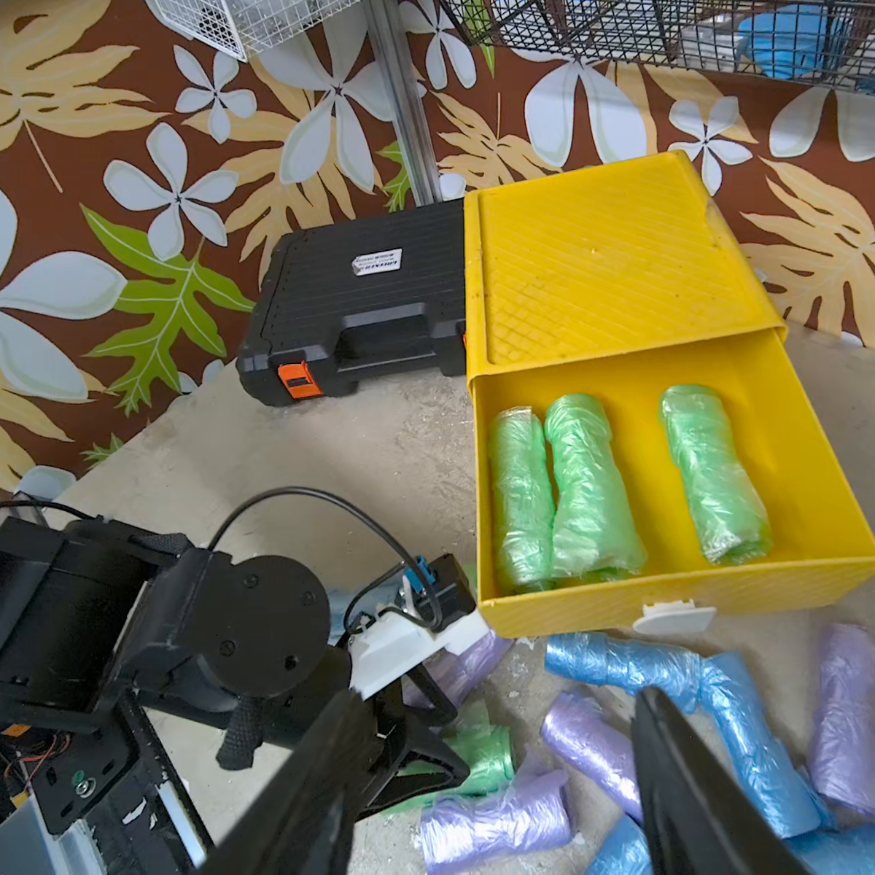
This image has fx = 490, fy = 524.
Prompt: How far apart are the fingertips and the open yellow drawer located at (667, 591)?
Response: Around 16.1 cm.

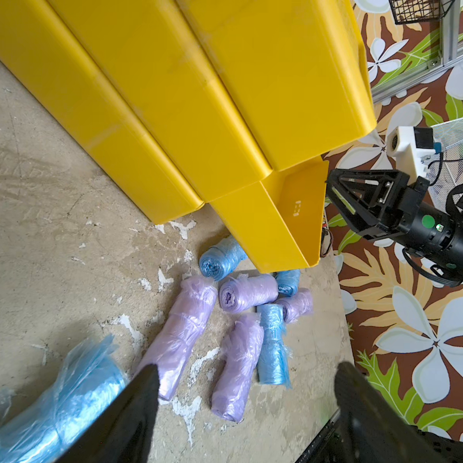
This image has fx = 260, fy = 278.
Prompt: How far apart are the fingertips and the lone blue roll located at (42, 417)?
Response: Around 14.4 cm.

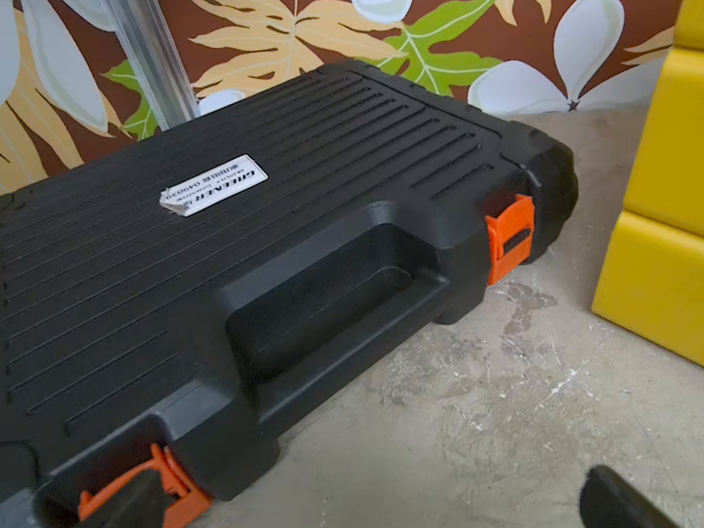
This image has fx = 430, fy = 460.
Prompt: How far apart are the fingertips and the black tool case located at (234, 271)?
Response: Around 15.4 cm.

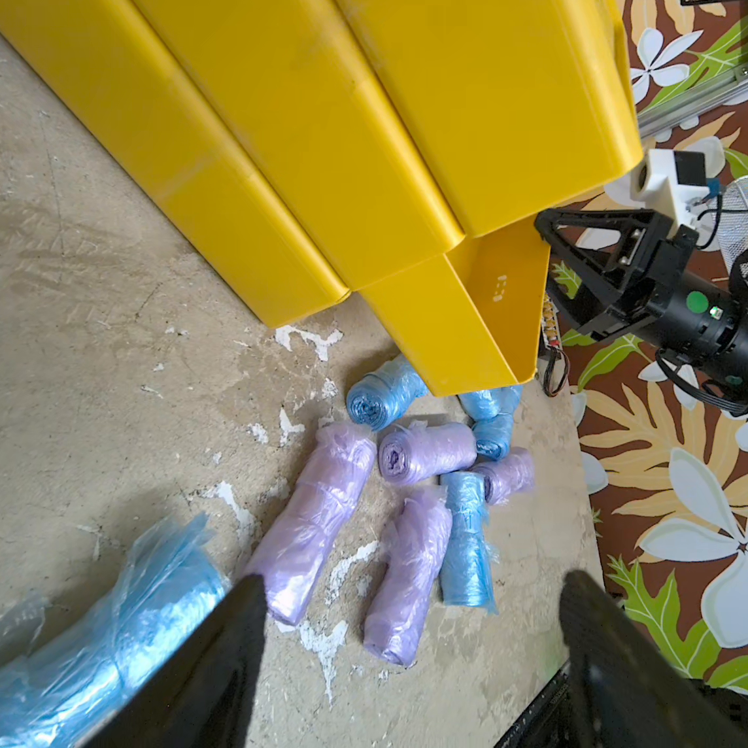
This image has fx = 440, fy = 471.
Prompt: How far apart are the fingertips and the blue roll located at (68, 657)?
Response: Around 14.4 cm.

